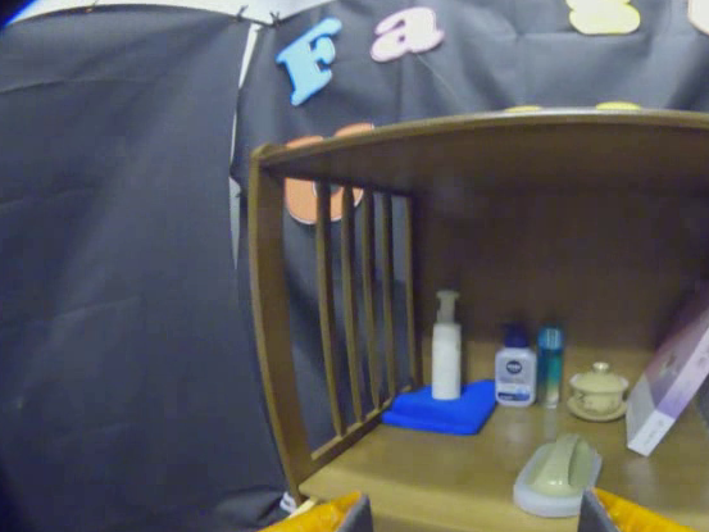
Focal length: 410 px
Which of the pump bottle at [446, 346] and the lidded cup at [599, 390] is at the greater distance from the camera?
The pump bottle

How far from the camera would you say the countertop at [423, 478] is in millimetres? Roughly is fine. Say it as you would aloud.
Three hundred seventy-eight millimetres

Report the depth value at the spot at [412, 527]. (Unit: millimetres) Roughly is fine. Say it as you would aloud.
Three hundred two millimetres

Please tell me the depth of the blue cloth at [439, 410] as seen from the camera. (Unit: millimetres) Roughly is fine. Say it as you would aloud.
Five hundred five millimetres

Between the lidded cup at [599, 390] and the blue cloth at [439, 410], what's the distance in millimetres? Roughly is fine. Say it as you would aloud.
Two hundred seventeen millimetres

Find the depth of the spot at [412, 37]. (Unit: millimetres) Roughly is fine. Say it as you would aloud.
One thousand eight millimetres

